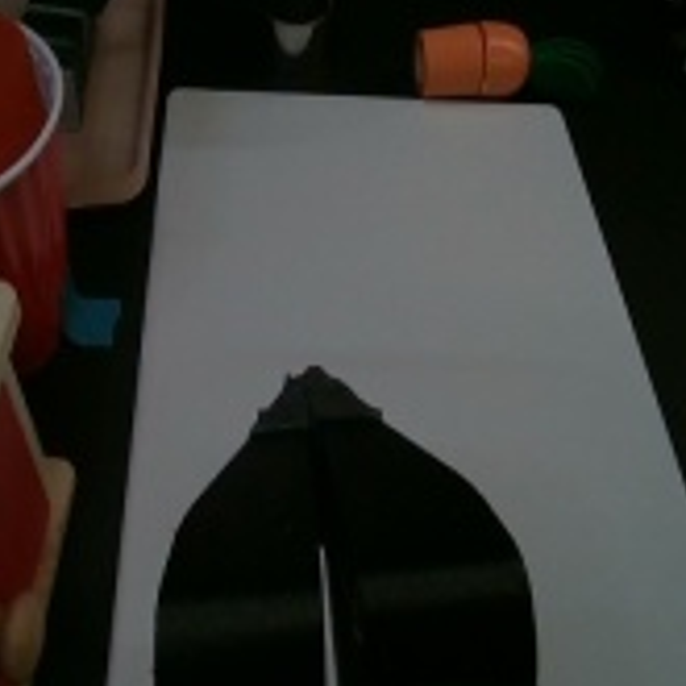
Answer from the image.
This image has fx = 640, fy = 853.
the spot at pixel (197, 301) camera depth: 327 mm
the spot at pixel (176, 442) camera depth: 289 mm
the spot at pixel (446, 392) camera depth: 316 mm
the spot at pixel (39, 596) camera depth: 247 mm
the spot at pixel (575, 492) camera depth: 299 mm
